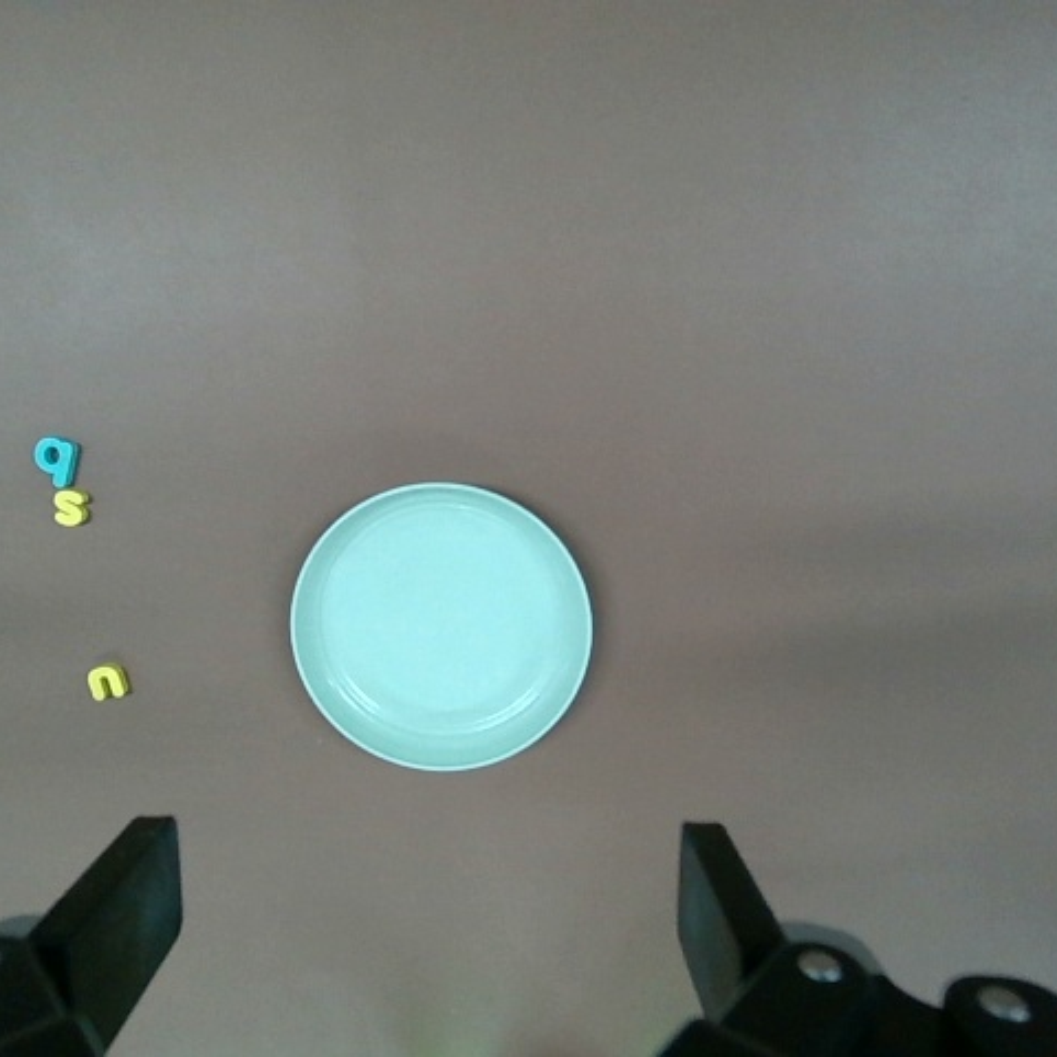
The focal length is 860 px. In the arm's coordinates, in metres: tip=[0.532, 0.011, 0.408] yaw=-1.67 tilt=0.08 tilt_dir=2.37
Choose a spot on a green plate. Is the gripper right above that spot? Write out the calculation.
Green plate: pixel (441, 624)
Going straight down, the gripper lands at: (501, 515)
Error right in the picture ~ -0.042 m
Error up in the picture ~ -0.076 m
Picture right, in the arm's axes = (cos(yaw), sin(yaw)) = (cos(-1.67), sin(-1.67)) = (-0.099, -0.995)
Picture up, in the arm's axes = (-sin(yaw), cos(yaw)) = (0.995, -0.099)
Move = error right * picture right + error up * picture up = -0.042 * (-0.099, -0.995) + (-0.076) * (0.995, -0.099) = (-0.071, 0.049) m
Goal = tip + move = (0.532, 0.011) + (-0.071, 0.049) = (0.461, 0.060) m
Length of the move = sqrt((-0.071)**2 + 0.049**2) = 0.086 m
Lined up (within 0.02 m)? 0.086 >= 0.02, so no
